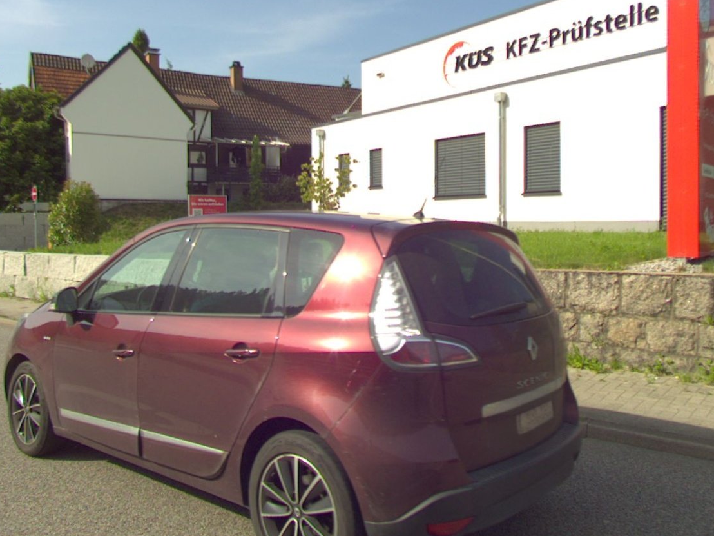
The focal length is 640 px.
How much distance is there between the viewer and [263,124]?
40506 millimetres

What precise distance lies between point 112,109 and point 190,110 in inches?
241

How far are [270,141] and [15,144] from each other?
582 inches

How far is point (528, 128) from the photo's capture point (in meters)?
13.8

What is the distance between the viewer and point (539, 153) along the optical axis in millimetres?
13637

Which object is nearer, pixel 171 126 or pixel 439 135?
pixel 439 135

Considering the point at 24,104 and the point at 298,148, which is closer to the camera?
the point at 24,104

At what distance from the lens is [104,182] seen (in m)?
30.6

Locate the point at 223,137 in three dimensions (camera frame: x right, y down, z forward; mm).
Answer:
(-8046, -7640, 38134)

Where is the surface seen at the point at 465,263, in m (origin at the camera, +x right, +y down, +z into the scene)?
(0.40, -0.02, 2.38)

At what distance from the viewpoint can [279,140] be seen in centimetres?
3999

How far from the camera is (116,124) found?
1212 inches

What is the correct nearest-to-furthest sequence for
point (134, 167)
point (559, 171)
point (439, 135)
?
point (559, 171) → point (439, 135) → point (134, 167)

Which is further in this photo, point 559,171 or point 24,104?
point 24,104

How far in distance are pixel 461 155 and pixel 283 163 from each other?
26078mm

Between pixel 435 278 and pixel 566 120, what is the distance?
38.2 ft

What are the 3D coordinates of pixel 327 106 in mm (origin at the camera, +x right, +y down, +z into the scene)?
(-2076, -10901, 44164)

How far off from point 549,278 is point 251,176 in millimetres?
32482

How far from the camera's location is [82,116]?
29729 mm

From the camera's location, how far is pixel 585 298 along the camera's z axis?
7.58 feet

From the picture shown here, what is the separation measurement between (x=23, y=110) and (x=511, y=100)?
25116 mm

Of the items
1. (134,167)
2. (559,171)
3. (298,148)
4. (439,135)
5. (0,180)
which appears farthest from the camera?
(298,148)

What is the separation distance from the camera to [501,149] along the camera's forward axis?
14.3 metres
